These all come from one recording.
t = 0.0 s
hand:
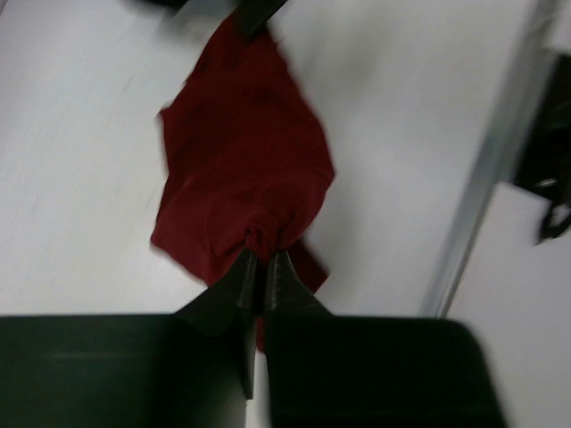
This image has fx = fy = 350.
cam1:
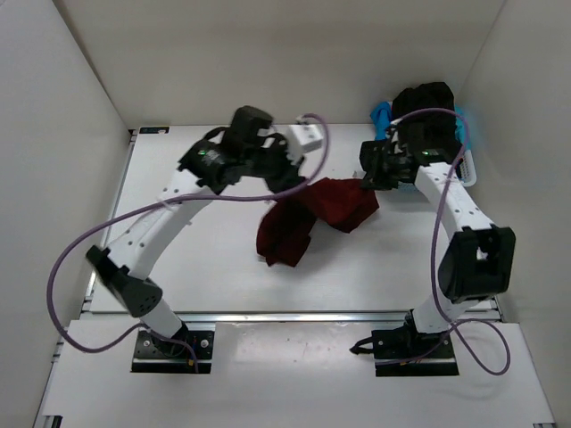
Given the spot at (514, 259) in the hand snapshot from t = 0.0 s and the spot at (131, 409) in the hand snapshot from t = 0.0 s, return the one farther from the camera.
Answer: the spot at (514, 259) in the hand snapshot from t = 0.0 s
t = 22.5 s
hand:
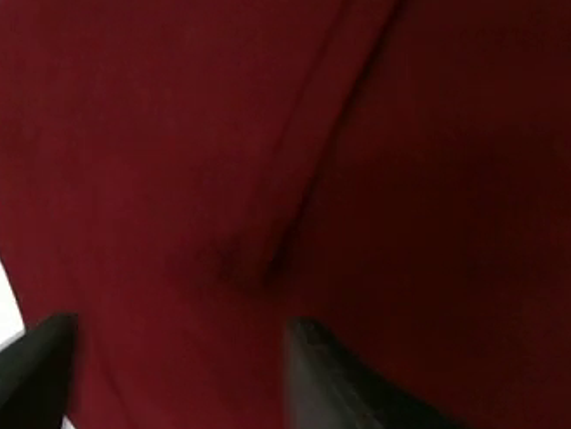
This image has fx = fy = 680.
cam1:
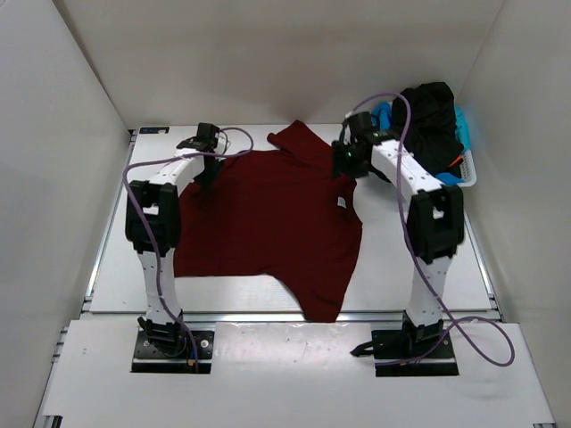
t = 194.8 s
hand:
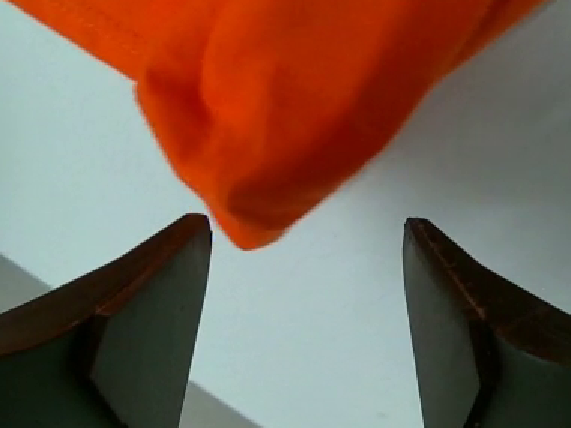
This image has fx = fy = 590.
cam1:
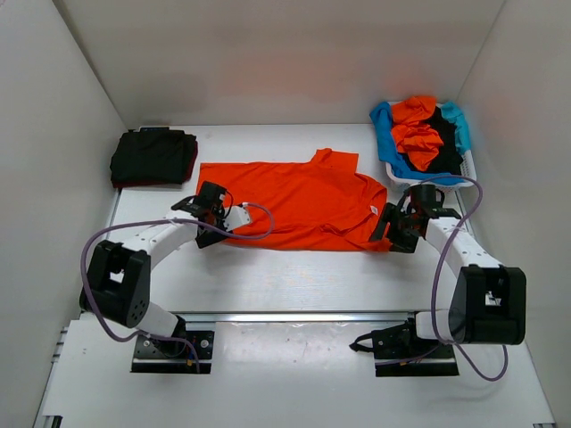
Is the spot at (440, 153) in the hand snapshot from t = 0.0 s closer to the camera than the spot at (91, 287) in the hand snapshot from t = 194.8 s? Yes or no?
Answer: no
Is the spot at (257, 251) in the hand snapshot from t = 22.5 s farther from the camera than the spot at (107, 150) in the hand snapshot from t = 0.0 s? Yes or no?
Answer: no
